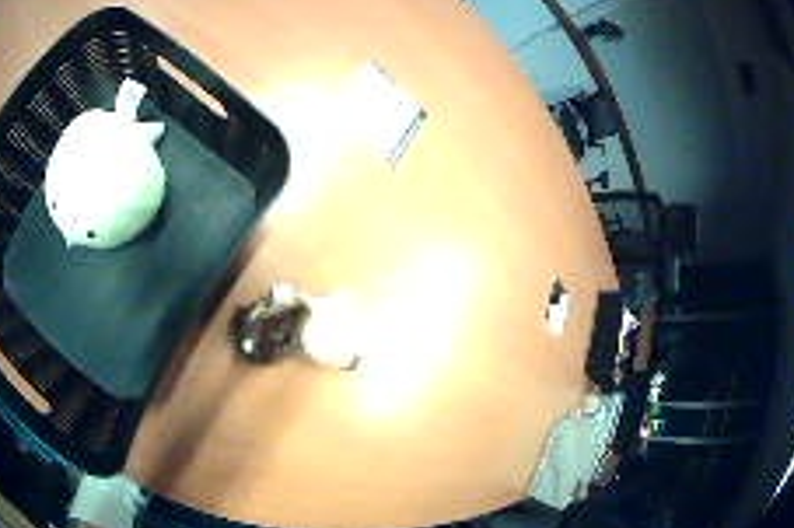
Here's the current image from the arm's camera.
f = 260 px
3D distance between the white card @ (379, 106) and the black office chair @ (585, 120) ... 2757mm
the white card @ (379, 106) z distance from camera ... 433mm
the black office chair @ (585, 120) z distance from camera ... 1965mm
